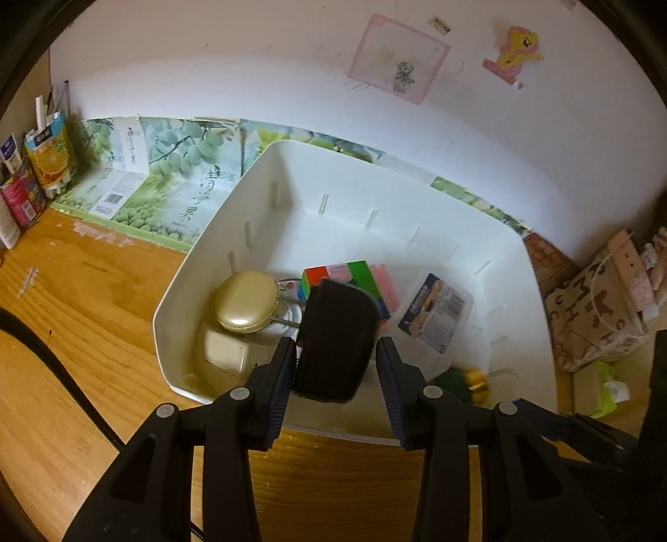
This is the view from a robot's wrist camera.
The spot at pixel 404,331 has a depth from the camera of 17.9 cm.
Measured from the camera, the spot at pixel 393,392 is 8.5 cm away.
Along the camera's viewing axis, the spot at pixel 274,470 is 15.3 cm out.
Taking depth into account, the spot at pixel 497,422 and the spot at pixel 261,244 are 25.1 cm apart.
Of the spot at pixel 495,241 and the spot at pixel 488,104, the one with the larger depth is the spot at pixel 495,241.
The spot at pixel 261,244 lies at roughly 25.9 cm from the camera.
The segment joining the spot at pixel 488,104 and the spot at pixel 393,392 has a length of 24.9 cm.
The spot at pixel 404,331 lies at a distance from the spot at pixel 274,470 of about 14.8 cm.
